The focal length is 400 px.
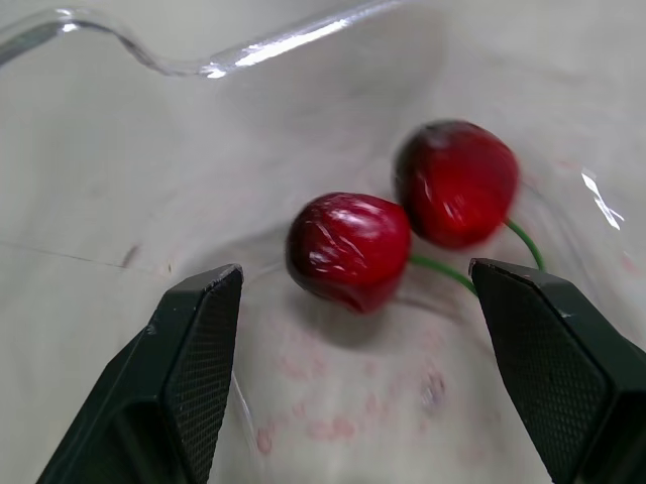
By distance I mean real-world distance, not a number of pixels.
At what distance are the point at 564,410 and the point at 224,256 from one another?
9.6 cm

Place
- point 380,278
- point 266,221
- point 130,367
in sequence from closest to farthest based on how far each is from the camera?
point 130,367 → point 380,278 → point 266,221

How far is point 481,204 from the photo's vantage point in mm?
102

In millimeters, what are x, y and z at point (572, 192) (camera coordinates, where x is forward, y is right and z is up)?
(128, 83, 16)

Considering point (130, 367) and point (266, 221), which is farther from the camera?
point (266, 221)

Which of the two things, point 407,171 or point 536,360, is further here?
point 407,171

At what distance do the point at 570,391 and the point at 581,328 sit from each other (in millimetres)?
10

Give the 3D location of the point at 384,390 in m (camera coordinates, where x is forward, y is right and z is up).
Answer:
(0.116, 0.019, -0.044)

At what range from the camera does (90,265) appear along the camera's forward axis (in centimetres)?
12.4

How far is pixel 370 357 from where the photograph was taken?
11.8 cm

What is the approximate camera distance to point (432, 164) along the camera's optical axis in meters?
0.104

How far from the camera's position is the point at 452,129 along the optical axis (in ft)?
0.355

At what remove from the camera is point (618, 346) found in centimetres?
6.2

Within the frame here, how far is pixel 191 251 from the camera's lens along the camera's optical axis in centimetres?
12.5

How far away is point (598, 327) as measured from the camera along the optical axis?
0.065 meters

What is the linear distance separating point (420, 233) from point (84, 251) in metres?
0.104

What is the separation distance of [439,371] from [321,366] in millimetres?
35

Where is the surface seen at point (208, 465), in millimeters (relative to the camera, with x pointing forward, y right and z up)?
(71, -20, -40)

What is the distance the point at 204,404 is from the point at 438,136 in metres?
0.086

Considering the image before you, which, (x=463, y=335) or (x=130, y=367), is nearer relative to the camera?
(x=130, y=367)

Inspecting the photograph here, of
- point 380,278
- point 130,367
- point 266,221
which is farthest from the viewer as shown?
point 266,221

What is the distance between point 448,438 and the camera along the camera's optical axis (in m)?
0.111

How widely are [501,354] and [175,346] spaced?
6.8 cm
